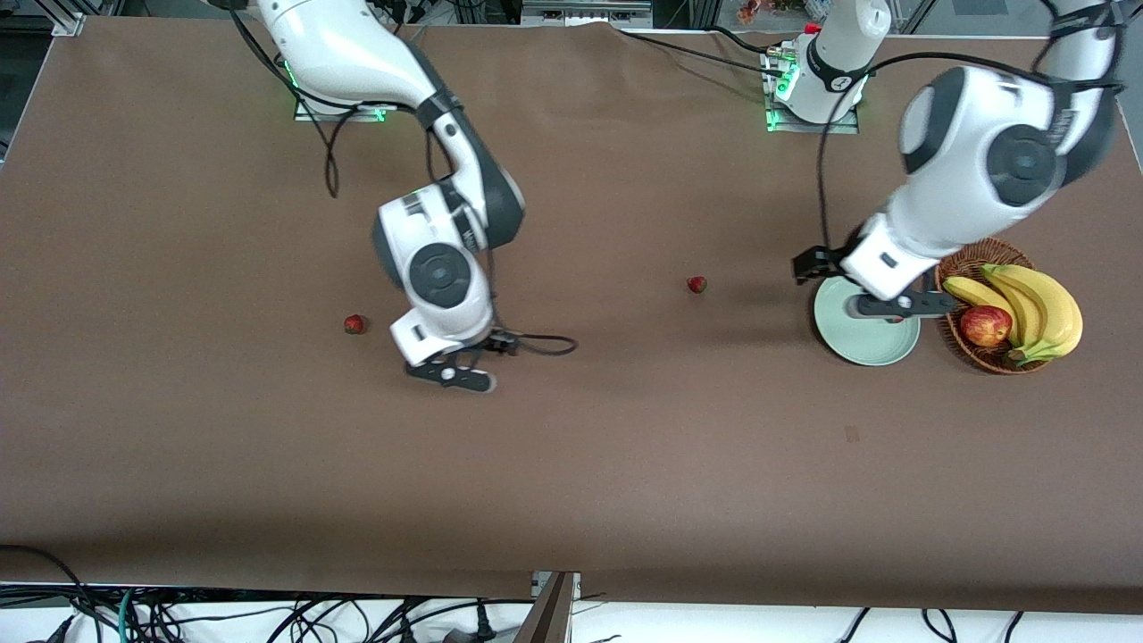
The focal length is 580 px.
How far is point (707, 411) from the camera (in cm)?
105.4
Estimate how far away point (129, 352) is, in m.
1.092
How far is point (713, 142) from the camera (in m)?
1.233
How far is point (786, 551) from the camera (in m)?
0.978
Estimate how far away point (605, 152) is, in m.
1.215
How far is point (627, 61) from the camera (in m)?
1.270
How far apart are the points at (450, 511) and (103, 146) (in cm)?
107.4
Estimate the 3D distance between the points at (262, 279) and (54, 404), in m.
0.414
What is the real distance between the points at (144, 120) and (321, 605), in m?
1.079
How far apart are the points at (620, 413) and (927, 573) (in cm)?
56.9
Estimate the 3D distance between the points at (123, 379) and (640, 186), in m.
1.049
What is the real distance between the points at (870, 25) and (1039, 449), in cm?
80.7
